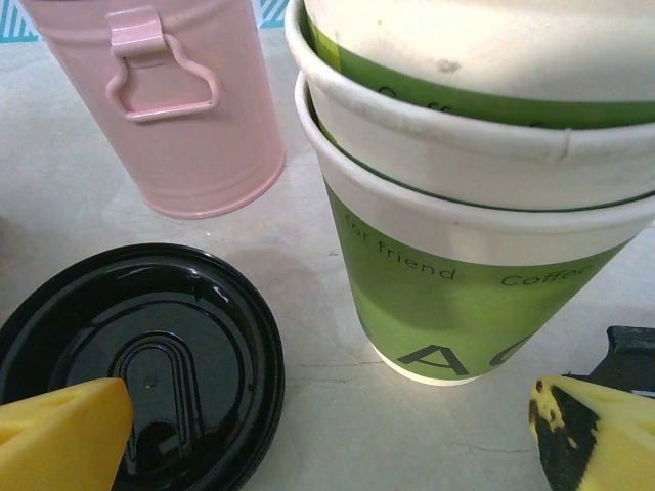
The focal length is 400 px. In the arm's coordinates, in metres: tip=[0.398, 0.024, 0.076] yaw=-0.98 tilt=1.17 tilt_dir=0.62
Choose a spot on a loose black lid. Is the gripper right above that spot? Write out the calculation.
Loose black lid: at (143, 358)
Where the gripper would land: (342, 464)
Offset right in the picture ≈ -0.068 m
Offset up in the picture ≈ 0.029 m
Picture right, in the arm's axes = (cos(yaw), sin(yaw)) = (cos(-0.98), sin(-0.98)) = (0.557, -0.830)
Picture up, in the arm's axes = (-sin(yaw), cos(yaw)) = (0.830, 0.557)
Move = offset right × picture right + offset up × picture up = -0.068 × (0.557, -0.830) + 0.029 × (0.830, 0.557) = (-0.014, 0.073) m
New position = tip + move = (0.398, 0.024) + (-0.014, 0.073) = (0.384, 0.097) m
Length of the move = √((-0.014)² + 0.073²) = 0.074 m
Lined up (within 0.02 m)? 0.074 ≥ 0.02, so no
